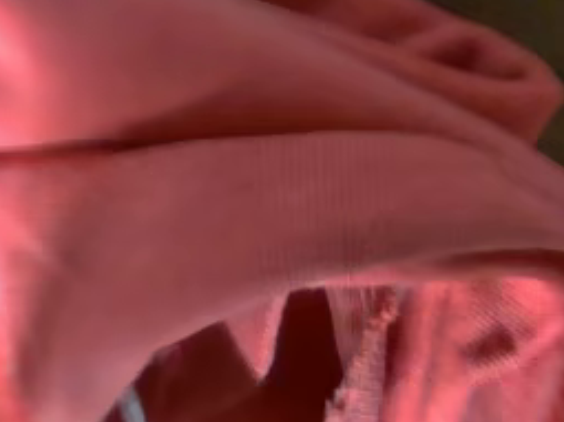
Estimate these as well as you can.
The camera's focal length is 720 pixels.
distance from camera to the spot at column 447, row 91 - 131 mm
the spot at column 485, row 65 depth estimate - 133 mm
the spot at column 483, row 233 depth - 118 mm
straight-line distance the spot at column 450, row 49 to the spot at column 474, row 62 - 5 mm
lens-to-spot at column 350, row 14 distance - 133 mm
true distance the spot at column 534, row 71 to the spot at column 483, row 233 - 35 mm
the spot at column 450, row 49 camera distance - 133 mm
